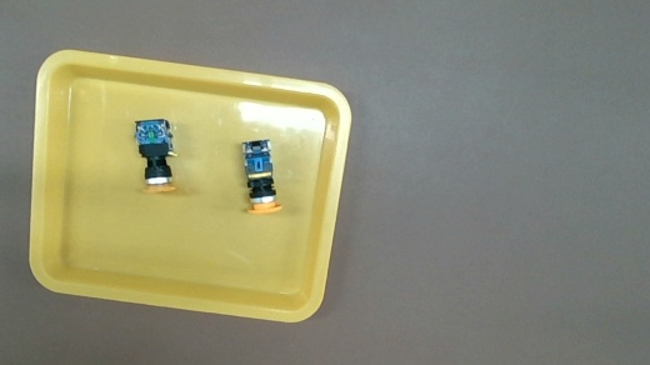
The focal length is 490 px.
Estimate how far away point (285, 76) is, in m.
0.525
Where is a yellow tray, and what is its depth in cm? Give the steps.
Position in the image: (185, 248)
Edges: (34, 167), (336, 206)
Apparent size = √((336 − 34)² + (206 − 167)²) = 305 px
Physical size ≈ 33.2 cm
Depth = focal length × physical size ÷ apparent size = 490 × 33.2 ÷ 305 = 53.3 cm
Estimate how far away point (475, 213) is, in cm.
54.8
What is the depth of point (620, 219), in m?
0.546
